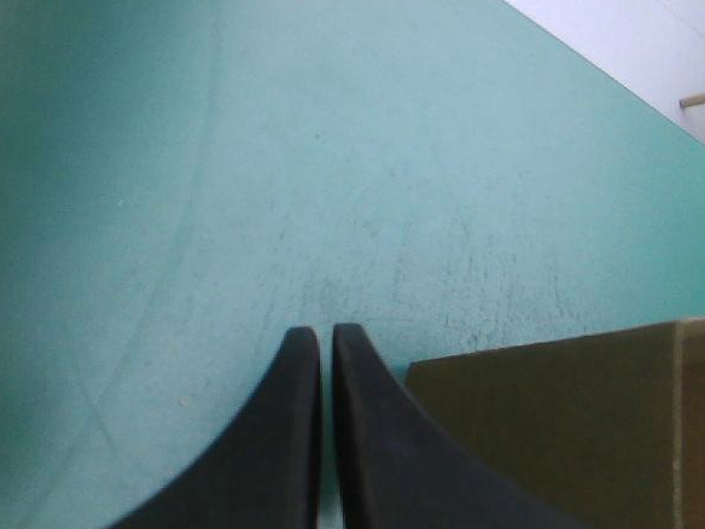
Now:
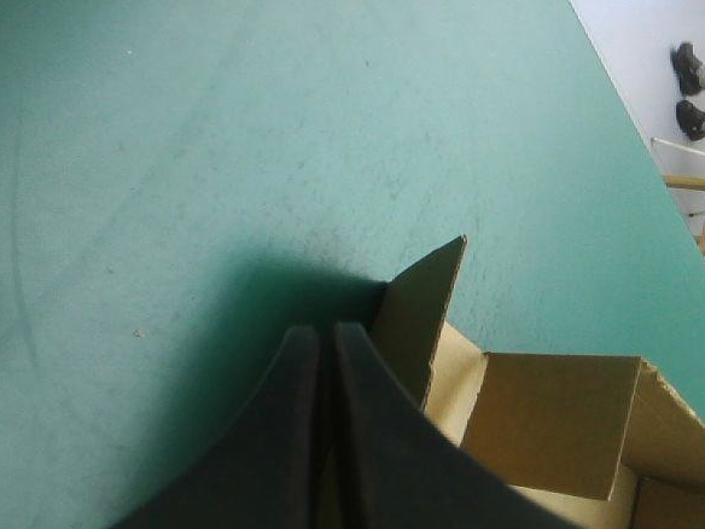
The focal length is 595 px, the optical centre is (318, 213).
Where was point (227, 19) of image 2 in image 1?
[190, 149]
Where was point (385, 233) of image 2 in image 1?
[374, 266]
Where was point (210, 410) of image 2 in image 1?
hidden
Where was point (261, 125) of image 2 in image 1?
[238, 217]
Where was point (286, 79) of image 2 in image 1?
[250, 175]
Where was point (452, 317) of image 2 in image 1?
[461, 318]
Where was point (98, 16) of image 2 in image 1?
[93, 185]
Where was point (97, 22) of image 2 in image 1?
[93, 190]
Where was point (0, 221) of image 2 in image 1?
[61, 350]
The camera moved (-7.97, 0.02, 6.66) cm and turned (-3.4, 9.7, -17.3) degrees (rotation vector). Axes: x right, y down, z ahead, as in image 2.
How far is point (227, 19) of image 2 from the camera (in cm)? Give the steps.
Same point in image 1: (190, 149)
Lens distortion: small
Without the rotation = (190, 149) rotated by (3.4, -9.7, 17.3) degrees = (112, 56)
Shift in x = 112 - 227 = -115 px
Pixels from centre = 112 - 318 = -206 px
Depth = (focal length · move right - pixels from centre · move ahead) / shift = (595 · (-7.97) - (-206) · 6.66) / (-115) = (-4742.15 - (-1371.96)) / (-115) = -3370.19 / (-115) = 29.3 cm
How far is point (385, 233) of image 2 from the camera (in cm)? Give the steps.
Same point in image 1: (374, 266)
Lens distortion: small
Without the rotation = (374, 266) rotated by (3.4, -9.7, 17.3) degrees = (262, 230)
Shift in x = 262 - 385 = -123 px
Pixels from centre = 262 - 318 = -56 px
Depth = (focal length · move right - pixels from centre · move ahead) / shift = (595 · (-7.97) - (-56) · 6.66) / (-123) = (-4742.15 - (-372.96)) / (-123) = -4369.19 / (-123) = 35.5 cm
